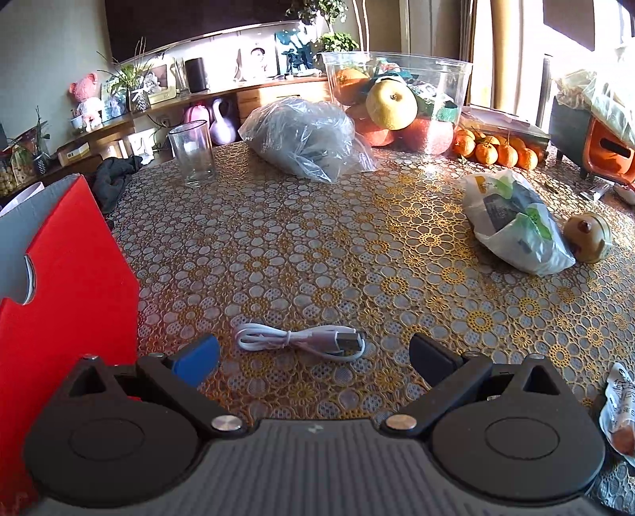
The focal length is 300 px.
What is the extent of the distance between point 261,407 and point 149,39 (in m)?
1.89

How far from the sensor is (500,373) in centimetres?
7.4

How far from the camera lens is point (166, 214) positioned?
311 millimetres

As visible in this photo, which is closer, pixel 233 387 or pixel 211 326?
pixel 233 387

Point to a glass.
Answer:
(193,153)

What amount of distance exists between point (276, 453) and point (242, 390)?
113 millimetres

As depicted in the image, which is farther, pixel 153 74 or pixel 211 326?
pixel 153 74

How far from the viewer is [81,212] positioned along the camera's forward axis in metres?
0.14

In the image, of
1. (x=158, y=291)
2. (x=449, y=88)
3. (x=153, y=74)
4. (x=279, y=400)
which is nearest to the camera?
(x=279, y=400)

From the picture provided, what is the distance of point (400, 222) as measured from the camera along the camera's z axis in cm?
26.3

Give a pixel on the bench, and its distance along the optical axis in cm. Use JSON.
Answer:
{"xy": [278, 254], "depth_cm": 24.0}

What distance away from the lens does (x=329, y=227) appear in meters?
0.27

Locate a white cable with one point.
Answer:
[298,342]

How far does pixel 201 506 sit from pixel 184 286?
204mm

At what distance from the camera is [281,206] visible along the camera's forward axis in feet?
0.98

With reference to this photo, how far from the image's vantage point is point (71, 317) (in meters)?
0.11

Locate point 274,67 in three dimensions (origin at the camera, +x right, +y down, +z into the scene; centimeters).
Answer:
(-23.5, -113.8, 143.7)

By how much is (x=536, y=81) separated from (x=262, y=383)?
5.680 ft

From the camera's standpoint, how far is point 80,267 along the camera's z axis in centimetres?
12.8

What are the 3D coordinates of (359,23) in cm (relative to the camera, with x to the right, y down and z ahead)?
(22.7, -123.8, 114.4)
